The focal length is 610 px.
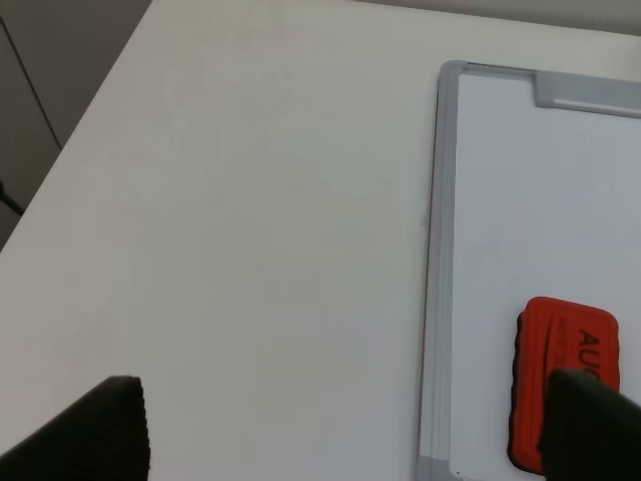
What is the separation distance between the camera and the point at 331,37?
529 mm

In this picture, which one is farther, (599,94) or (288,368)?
(599,94)

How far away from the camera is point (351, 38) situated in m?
0.53

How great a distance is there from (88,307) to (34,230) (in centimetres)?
7.2

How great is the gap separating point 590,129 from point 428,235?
6.76 inches

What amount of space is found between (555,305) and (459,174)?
11.9 centimetres

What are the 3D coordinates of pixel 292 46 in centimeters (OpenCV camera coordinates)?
(-2.8, -16.7, 51.7)

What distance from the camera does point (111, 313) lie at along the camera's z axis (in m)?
0.36

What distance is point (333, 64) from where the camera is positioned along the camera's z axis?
0.51 meters

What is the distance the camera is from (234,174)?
425mm

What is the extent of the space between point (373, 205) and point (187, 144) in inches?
5.60

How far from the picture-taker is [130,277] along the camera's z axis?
372mm

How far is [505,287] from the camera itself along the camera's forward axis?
37.4 centimetres

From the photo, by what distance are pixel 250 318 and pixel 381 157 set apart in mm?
161

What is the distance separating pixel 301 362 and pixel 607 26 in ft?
1.40

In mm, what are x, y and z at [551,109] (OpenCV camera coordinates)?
(177, -105, 481)

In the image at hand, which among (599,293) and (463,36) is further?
(463,36)

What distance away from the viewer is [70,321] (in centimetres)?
35.2

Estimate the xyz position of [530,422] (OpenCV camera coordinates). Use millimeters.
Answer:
(106, 93, 318)

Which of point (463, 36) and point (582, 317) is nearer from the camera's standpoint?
point (582, 317)

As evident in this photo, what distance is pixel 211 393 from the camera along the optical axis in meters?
0.33
